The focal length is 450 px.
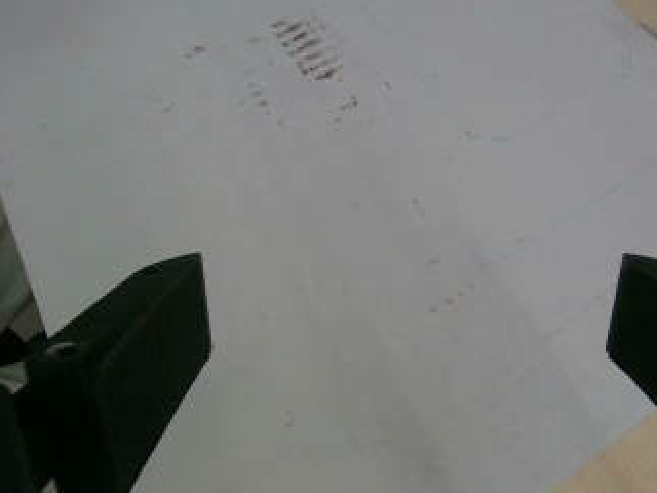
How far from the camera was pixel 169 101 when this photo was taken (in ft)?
1.108

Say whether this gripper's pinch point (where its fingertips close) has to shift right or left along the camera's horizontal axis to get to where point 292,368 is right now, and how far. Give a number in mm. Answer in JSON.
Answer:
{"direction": "left", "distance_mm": 39}

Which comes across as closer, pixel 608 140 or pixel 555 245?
pixel 555 245

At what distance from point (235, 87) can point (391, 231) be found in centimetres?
16.3

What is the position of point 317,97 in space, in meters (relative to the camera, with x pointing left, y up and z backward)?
(0.008, 0.111, -0.335)

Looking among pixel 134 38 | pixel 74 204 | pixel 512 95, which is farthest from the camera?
pixel 134 38

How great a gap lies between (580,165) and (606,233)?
0.054m

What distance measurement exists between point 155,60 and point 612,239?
1.178ft

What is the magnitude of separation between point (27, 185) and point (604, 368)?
1.271 feet

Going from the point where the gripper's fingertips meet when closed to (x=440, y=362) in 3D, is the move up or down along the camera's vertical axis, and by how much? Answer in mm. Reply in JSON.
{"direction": "down", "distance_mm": 62}

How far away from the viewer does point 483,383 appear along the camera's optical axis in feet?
0.832

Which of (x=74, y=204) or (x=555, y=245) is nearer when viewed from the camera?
(x=555, y=245)

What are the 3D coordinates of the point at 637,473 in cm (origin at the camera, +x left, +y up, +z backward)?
(-17.2, -12.7, -23.3)

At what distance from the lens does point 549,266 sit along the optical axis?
280 mm

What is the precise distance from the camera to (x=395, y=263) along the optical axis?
0.284 m

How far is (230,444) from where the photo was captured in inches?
9.74

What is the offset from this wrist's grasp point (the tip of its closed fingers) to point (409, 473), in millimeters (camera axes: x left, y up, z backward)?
(-25, -116, -126)

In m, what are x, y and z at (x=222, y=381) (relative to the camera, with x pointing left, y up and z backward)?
(0.060, -0.077, -0.260)

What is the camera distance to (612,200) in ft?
0.971

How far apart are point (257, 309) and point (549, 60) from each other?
0.299 meters

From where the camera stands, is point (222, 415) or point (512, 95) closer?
point (222, 415)

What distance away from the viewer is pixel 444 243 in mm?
288

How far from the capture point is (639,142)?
12.34 inches

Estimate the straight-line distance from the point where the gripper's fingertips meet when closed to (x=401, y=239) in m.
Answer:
0.182

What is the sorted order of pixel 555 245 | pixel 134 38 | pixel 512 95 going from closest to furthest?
pixel 555 245
pixel 512 95
pixel 134 38

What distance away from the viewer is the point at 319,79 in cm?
34.2

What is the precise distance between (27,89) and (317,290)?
265 mm
